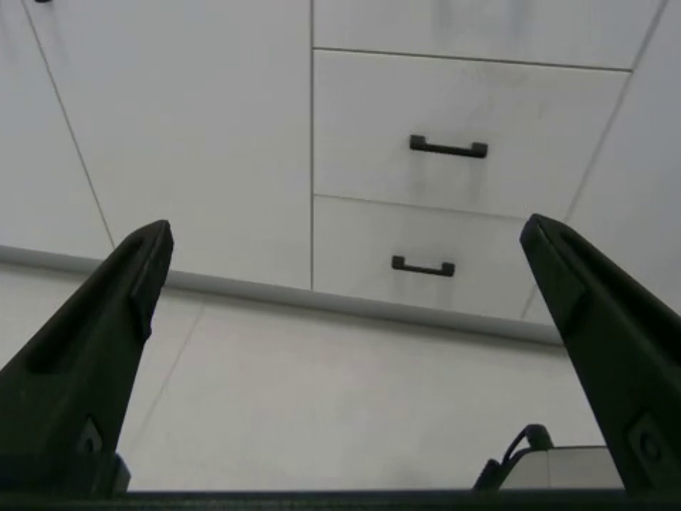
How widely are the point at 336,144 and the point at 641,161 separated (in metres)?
0.393

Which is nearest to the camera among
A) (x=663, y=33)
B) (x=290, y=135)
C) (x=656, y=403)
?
(x=656, y=403)

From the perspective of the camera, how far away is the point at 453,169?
2.118 ft

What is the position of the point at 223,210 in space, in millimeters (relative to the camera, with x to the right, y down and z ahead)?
(-192, -72, 747)

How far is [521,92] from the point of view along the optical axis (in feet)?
1.873

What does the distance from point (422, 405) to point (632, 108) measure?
53.0cm

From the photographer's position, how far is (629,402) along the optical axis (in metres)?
0.091

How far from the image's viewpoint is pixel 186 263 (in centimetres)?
83.5

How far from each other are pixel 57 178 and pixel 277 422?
55.6 centimetres

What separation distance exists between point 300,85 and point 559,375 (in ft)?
2.209

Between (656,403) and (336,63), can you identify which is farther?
(336,63)

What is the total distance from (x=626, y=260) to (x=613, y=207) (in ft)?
0.329

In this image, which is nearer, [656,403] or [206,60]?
[656,403]

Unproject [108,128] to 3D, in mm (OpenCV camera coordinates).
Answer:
(-352, -192, 683)

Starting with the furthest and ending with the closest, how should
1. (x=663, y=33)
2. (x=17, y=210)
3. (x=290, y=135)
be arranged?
(x=17, y=210) → (x=290, y=135) → (x=663, y=33)

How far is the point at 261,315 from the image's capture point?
0.902m

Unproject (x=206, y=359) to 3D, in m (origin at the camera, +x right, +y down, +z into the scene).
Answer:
(-0.247, 0.192, 0.833)

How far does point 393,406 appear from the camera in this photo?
78.8 centimetres

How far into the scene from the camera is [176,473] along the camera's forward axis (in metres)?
0.688

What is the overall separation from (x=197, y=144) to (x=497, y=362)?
25.30 inches

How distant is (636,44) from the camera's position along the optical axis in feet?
1.717

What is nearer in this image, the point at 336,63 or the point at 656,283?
the point at 336,63

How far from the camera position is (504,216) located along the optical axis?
68.1 cm
